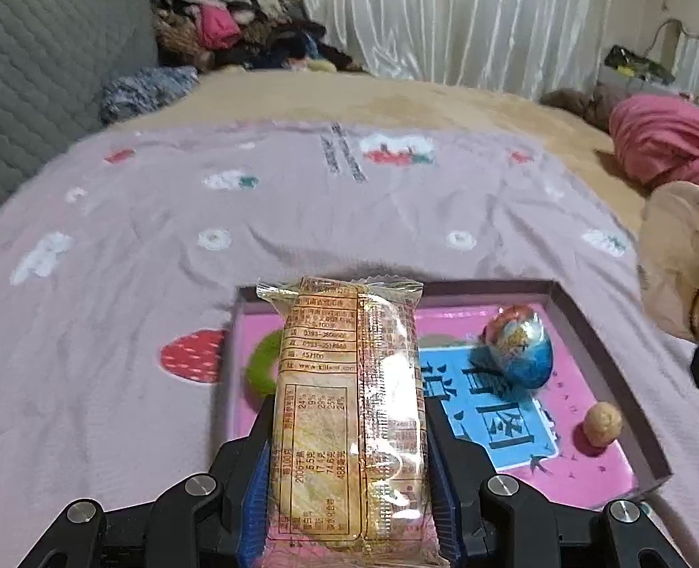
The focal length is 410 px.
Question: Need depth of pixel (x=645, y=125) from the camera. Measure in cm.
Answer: 69 centimeters

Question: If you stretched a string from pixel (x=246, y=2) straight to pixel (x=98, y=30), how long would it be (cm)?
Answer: 84 centimeters

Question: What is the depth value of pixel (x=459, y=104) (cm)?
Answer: 112 centimeters

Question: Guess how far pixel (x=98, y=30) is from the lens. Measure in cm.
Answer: 82 centimeters

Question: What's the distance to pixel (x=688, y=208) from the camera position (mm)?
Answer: 101 millimeters

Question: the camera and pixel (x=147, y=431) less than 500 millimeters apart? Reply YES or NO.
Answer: YES

